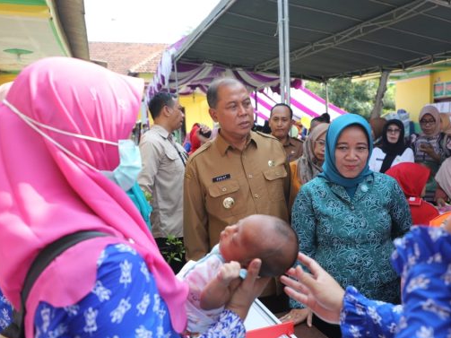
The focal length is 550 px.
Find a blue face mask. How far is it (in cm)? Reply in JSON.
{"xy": [126, 165], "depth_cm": 106.4}
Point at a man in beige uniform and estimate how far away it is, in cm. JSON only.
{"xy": [232, 173], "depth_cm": 220.3}
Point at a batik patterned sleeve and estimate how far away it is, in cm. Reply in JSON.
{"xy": [304, 228], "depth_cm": 187.2}
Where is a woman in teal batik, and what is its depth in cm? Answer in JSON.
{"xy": [351, 221], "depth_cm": 181.3}
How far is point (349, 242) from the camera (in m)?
1.81
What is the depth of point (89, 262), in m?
0.94
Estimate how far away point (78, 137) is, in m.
1.02
